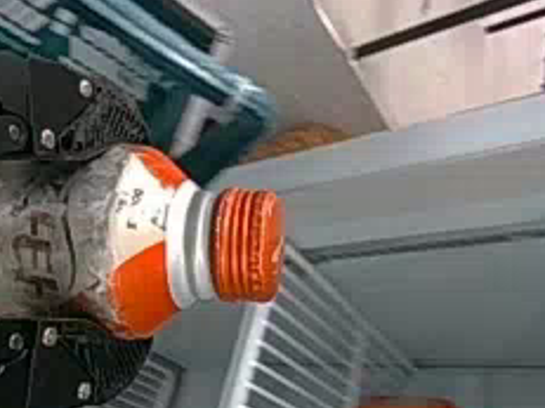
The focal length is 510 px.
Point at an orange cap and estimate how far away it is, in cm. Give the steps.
Position in the image: (246, 253)
Endpoints: (248, 192), (248, 300)
Size in the image = 300 - 192 = 108 px
Physical size ≈ 3.6 cm
Depth = focal length × physical size / size in the image = 510 × 3.6 / 108 = 17.0 cm
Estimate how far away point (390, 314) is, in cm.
54.0
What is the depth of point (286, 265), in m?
0.460
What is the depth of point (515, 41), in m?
2.833
